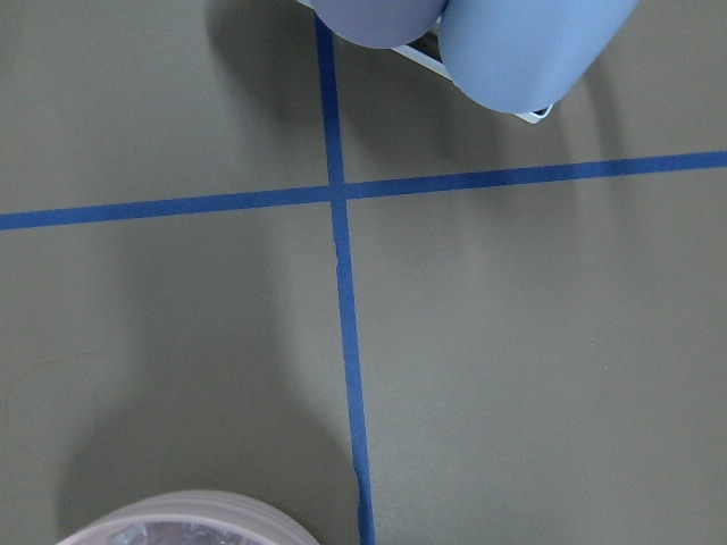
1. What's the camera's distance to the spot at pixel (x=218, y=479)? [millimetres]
347 mm from the camera.
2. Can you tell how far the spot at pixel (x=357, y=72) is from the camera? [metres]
Depth: 0.333 m.
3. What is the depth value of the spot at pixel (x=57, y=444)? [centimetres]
The camera is 34.6 cm from the spot at pixel (x=57, y=444).
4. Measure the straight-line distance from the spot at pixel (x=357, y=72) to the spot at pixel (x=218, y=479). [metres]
approx 0.280 m
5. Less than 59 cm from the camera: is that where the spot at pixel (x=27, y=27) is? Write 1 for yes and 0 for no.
1
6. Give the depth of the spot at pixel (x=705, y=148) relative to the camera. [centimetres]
Roughly 33.5 cm.
